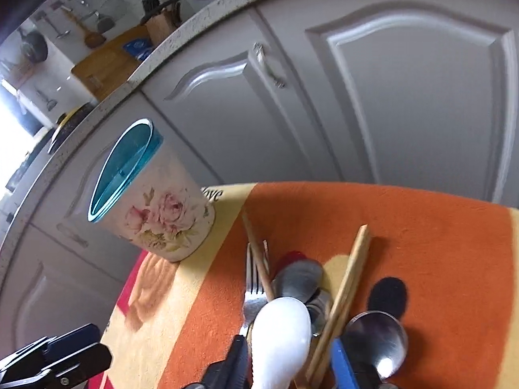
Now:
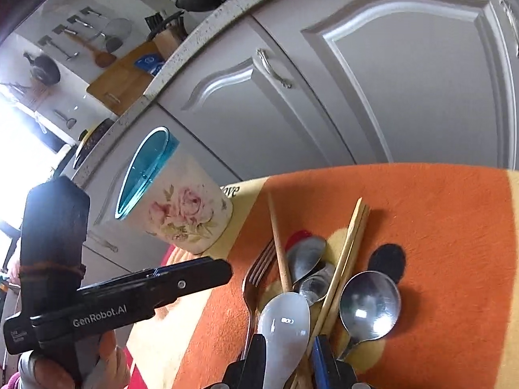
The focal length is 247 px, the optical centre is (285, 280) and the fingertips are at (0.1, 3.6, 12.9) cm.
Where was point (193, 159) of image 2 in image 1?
[176, 159]
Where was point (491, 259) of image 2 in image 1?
[491, 299]
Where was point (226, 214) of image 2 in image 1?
[207, 221]
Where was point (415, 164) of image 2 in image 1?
[420, 191]
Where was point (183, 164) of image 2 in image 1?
[166, 165]
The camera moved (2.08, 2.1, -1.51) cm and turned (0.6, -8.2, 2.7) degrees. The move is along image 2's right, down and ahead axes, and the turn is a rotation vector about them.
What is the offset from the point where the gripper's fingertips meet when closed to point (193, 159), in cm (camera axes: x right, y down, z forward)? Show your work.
Match in image 1: (176, 159)
Lens distortion: too large to triangulate
Estimated depth ≈ 24.7 cm
Right of the camera ≈ -10.6 cm
Down from the camera ≈ -14.0 cm
From the fingertips = (right, down, depth) - fingertips = (-10.6, -14.0, 24.7) - (0.1, 3.6, 12.9) = (-10.7, -17.6, 11.8) cm
Between the fingers? no
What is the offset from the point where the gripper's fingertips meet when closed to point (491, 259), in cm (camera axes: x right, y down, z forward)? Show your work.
Match in image 1: (491, 299)
Lens distortion: too large to triangulate
Estimated depth ≈ 11.2 cm
Right of the camera ≈ 12.7 cm
Down from the camera ≈ -1.3 cm
From the fingertips = (right, down, depth) - fingertips = (12.7, -1.3, 11.2) - (0.1, 3.6, 12.9) = (12.6, -4.9, -1.7) cm
Between the fingers? no
